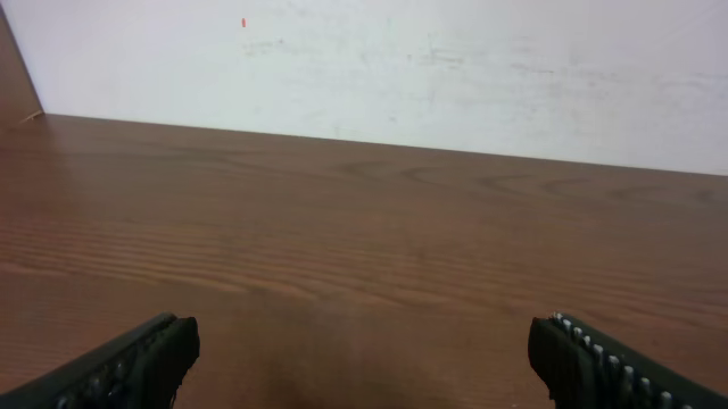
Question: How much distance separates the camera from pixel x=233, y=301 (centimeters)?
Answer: It's roughly 31 cm from the lens.

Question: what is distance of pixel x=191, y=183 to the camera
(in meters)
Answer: The depth is 0.46 m.

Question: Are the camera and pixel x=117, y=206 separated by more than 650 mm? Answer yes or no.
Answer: No

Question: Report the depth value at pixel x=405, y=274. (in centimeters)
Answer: Around 36 cm.

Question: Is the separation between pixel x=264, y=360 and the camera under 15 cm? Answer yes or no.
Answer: No

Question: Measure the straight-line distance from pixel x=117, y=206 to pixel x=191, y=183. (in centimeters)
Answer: Roughly 8 cm.

